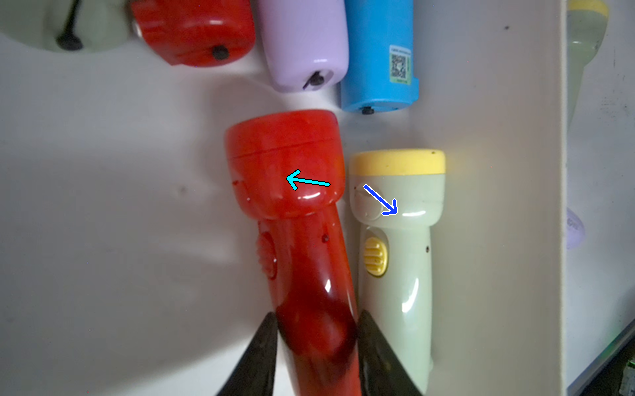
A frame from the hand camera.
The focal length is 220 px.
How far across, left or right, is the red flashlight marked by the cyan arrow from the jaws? 1 cm left.
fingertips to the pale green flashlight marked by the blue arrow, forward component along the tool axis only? 2 cm.
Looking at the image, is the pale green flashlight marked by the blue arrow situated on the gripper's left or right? Right.
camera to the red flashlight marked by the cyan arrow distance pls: 7 cm.
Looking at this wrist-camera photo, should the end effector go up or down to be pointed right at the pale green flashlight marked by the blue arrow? Up.
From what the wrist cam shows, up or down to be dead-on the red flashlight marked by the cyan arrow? Up.
